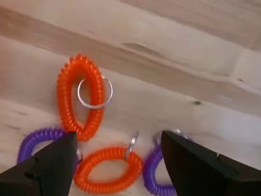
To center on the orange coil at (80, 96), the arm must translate left.
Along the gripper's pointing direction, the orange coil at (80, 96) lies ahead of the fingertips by 0.039 meters.
